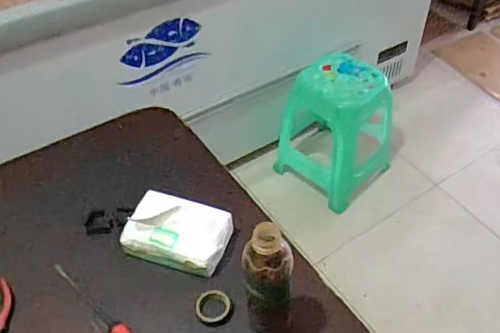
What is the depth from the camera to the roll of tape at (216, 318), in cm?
68.8
